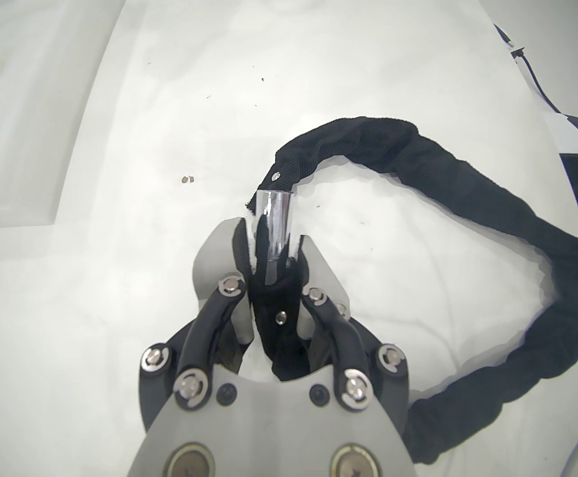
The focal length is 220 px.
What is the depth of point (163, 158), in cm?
16.2
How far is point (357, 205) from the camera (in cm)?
14.5
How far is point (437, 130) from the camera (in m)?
0.154
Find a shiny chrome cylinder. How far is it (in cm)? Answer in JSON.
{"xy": [273, 204], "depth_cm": 11.4}
